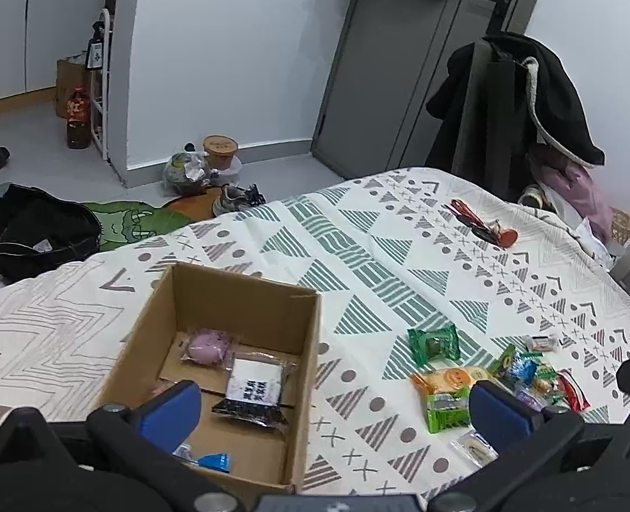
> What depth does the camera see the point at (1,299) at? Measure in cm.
39.0 centimetres
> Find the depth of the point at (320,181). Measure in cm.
178.7 centimetres
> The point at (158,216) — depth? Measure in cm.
131.9 centimetres
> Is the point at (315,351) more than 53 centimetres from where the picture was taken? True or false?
False
